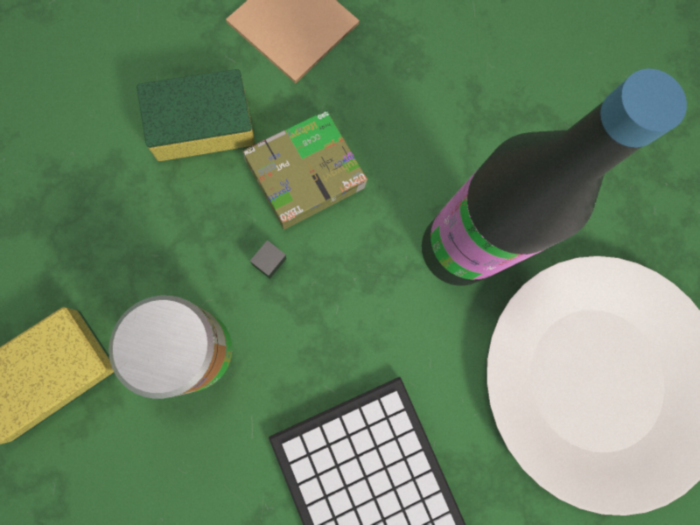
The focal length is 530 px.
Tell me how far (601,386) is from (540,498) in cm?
12.0

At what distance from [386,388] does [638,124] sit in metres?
0.320

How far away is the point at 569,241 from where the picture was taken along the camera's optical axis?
54.0 cm

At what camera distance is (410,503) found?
0.462 m

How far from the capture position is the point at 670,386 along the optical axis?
514 mm

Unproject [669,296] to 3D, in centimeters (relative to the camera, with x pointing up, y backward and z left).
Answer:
(-3.3, -51.5, -31.1)

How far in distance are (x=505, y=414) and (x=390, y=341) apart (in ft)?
0.400

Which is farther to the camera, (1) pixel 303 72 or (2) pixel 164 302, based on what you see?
(1) pixel 303 72

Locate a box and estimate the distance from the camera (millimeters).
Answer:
[304, 169], 501 millimeters

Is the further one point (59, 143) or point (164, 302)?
point (59, 143)

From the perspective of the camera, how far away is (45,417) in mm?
456

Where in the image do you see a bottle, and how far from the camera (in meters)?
(546,182), 0.303 meters

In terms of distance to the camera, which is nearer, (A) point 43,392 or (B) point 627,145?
(B) point 627,145

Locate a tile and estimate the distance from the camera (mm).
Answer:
[293,31], 552 mm

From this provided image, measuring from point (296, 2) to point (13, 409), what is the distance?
0.469m

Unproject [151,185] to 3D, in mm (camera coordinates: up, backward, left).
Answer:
(75, -514, 192)

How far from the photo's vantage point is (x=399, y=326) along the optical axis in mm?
508

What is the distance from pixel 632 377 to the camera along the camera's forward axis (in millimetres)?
514

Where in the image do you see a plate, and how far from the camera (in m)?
(600, 385), 0.510 m

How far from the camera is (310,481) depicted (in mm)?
459

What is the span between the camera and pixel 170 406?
477 mm
